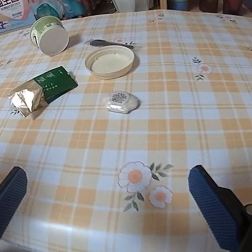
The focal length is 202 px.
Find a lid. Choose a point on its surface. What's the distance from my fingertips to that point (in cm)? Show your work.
Where the fingertips would meet: at (110, 168), depth ≈ 12.9 cm
Lid: at (110, 62), depth ≈ 37.7 cm
Ahead = object depth - fingertip depth = 37.7 - 12.9 = 24.8 cm
Right of the fingertips ≈ 0.2 cm
Down from the fingertips ≈ -13.2 cm
Straight-line distance = sqrt(ahead^2 + right^2 + down^2) = sqrt(24.8^2 + 0.2^2 + (-13.2)^2) = 28.1 cm
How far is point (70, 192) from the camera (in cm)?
22.3
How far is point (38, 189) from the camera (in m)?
0.230
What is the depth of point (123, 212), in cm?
19.8
